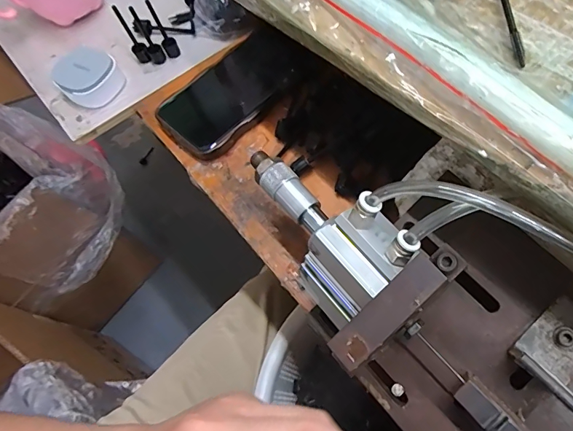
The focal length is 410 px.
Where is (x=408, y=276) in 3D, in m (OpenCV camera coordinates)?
(0.064, 0.032, 0.208)

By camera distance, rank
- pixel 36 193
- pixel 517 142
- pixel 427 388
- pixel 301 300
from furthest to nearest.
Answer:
pixel 36 193
pixel 301 300
pixel 427 388
pixel 517 142

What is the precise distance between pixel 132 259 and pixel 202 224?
0.612ft

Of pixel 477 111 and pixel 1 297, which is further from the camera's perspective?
pixel 1 297

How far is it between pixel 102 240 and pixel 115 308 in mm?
331

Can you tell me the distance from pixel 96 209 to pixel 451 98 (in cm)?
81.8

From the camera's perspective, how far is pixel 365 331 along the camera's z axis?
0.210 metres

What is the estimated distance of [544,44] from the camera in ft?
0.708

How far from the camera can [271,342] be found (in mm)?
488

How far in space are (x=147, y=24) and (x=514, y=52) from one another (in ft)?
1.273

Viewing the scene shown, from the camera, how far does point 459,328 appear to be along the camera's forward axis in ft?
0.831

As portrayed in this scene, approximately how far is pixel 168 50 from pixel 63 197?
0.456 meters

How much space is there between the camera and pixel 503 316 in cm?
24.6

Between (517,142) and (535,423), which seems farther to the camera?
(535,423)

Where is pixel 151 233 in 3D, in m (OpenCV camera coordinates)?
(-0.333, 0.043, 1.098)

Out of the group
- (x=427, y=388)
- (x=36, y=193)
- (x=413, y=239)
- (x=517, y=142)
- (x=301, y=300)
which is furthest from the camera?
(x=36, y=193)

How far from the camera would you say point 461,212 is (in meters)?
0.208

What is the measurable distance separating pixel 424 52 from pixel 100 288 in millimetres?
1050

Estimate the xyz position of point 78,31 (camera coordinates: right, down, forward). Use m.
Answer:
(-0.223, -0.202, 0.481)

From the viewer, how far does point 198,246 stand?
113.0 centimetres

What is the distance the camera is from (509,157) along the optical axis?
0.189 metres

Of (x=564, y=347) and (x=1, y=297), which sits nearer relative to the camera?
(x=564, y=347)

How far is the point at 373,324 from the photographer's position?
0.687 ft
